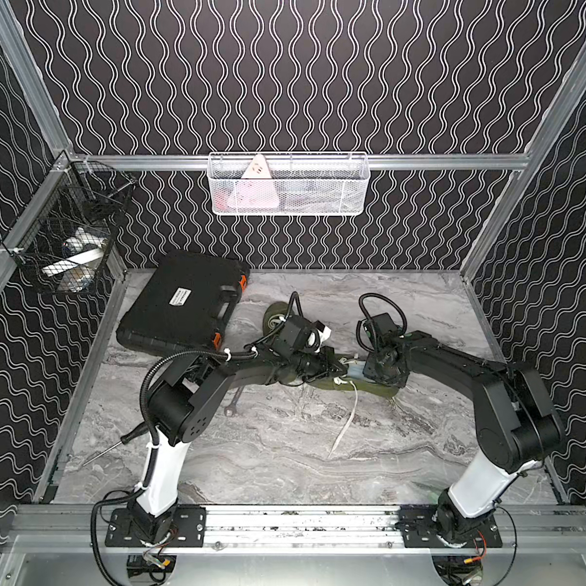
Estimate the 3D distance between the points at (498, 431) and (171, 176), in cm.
95.5
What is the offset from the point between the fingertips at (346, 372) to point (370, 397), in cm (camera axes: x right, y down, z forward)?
7.1, 7.0, 3.7
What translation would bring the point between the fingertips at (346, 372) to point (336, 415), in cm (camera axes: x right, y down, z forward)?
-2.5, 10.9, 0.4
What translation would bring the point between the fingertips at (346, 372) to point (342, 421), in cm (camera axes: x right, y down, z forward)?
-1.1, 11.9, -0.9
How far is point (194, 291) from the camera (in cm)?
108.4
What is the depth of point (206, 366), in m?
0.59
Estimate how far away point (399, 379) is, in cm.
86.3
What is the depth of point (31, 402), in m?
0.82
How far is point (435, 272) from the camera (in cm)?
124.3
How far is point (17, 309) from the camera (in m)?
0.78
